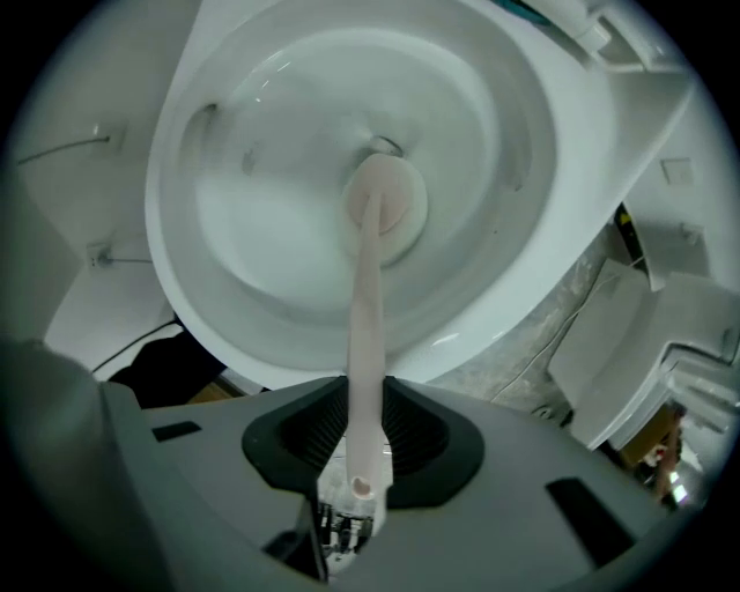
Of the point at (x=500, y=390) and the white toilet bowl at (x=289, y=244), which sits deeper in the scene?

the point at (x=500, y=390)

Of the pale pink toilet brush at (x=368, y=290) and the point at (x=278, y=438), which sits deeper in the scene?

the pale pink toilet brush at (x=368, y=290)

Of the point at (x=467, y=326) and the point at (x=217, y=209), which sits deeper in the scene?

the point at (x=217, y=209)

